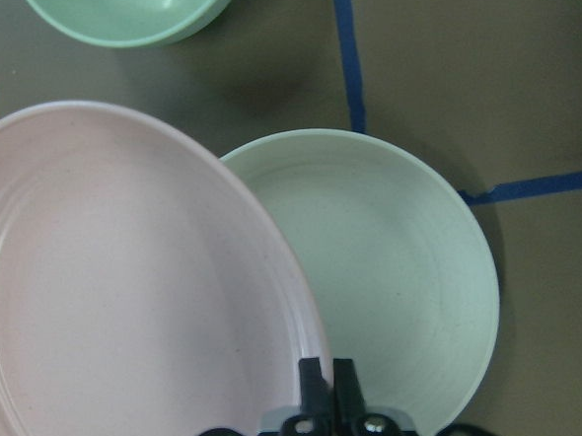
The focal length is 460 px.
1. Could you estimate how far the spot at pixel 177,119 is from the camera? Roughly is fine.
11 in
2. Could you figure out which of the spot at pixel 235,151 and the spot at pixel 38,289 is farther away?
The spot at pixel 235,151
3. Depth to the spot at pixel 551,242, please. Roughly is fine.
10 in
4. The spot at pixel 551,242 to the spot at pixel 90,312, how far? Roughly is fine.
10 in
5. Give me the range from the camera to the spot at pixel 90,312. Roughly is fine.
8 in
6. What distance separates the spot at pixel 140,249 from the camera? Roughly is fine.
7 in
